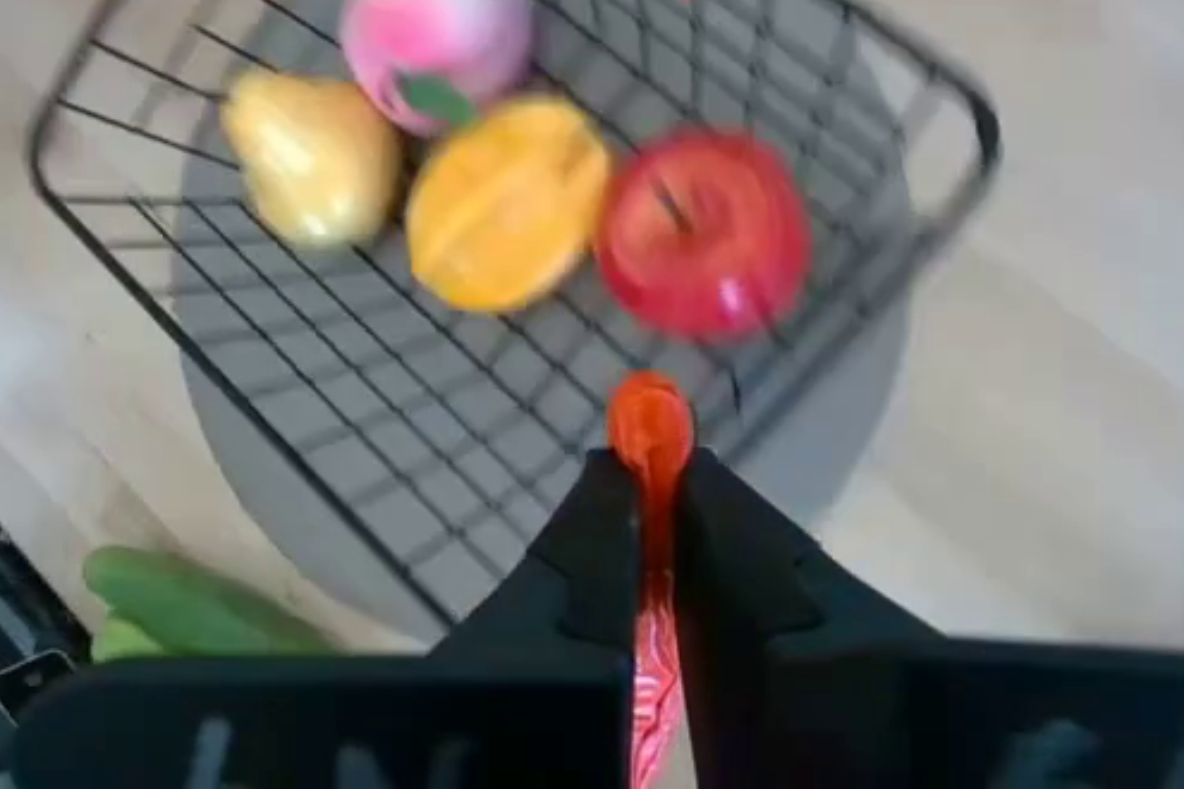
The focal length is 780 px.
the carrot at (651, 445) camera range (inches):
4
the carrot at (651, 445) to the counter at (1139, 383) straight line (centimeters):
29
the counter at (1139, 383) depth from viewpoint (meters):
0.30
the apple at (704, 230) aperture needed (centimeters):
8
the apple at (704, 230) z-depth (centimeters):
27
